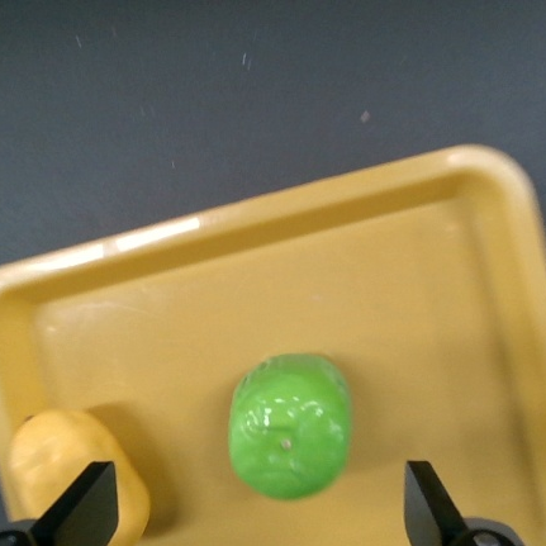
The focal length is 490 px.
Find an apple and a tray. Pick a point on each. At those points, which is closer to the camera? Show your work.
Apple: at (292, 425), depth: about 23.0 cm
Tray: at (381, 280), depth: about 29.8 cm
Compare the depths: 23.0 < 29.8
Closer: apple
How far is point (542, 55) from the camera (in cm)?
28.9
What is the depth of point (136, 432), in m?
0.310
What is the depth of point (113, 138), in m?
0.304
